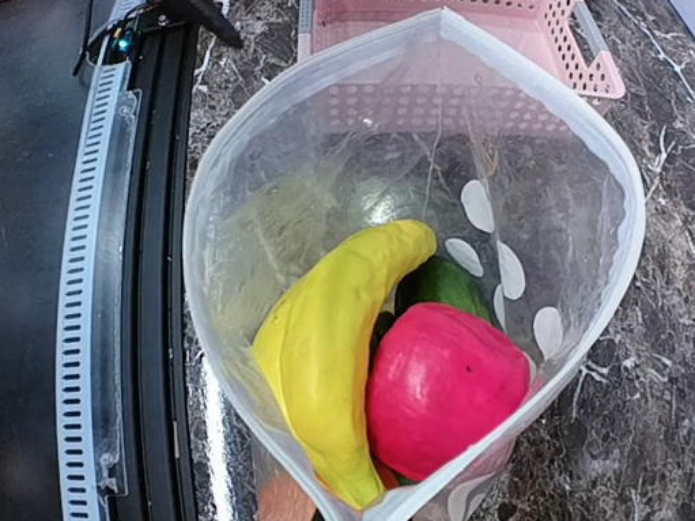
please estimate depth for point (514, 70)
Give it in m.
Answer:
0.149 m
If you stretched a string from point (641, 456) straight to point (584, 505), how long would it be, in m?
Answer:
0.070 m
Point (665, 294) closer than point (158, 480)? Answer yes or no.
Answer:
No
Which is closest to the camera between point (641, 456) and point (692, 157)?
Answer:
Point (641, 456)
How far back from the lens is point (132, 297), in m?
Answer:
0.376 m
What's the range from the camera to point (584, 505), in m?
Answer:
0.311 m
